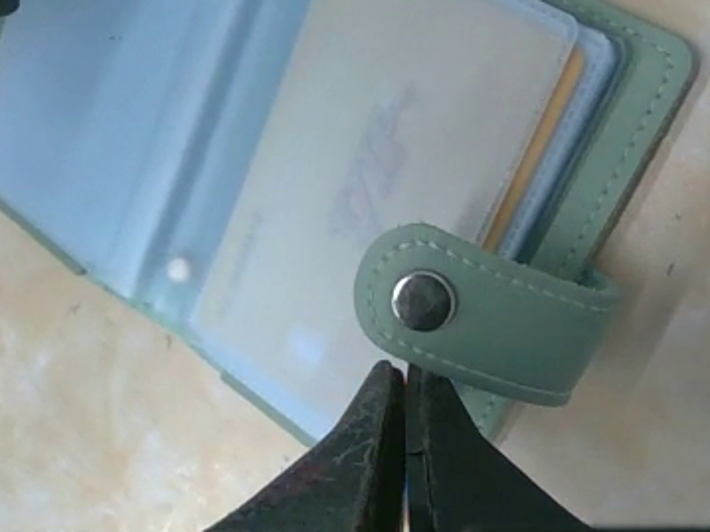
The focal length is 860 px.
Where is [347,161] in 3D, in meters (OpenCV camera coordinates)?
(-0.001, -0.020, 0.164)

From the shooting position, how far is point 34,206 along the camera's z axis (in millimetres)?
212

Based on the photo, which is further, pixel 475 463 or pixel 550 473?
pixel 550 473

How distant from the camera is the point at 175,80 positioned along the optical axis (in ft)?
0.606

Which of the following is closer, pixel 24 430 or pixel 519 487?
pixel 519 487

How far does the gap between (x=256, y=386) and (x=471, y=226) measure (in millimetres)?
59

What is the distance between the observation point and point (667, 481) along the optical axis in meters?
0.146

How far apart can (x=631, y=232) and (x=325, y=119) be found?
0.202ft

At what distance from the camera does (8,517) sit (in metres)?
0.242

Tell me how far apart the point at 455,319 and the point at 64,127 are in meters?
0.119

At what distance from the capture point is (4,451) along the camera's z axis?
0.239m

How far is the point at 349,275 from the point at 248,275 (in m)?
0.024

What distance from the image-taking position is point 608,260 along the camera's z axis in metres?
0.147

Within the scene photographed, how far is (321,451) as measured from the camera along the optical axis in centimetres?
10.2

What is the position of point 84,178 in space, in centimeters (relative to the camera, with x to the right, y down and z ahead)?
(-6.1, -2.0, 20.2)

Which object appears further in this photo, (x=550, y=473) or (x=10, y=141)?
(x=10, y=141)

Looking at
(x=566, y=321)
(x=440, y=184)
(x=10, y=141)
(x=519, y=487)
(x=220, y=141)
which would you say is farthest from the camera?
(x=10, y=141)

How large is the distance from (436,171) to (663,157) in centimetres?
4.0

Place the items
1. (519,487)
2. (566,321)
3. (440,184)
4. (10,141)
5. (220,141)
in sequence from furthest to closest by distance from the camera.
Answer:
(10,141) > (220,141) > (440,184) > (566,321) > (519,487)

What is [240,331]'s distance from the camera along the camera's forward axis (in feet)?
0.595

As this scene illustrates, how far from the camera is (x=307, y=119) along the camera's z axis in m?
0.168

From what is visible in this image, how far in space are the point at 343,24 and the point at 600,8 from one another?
48 mm

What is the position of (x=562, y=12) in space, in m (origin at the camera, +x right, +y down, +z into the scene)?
(0.034, -0.041, 0.137)
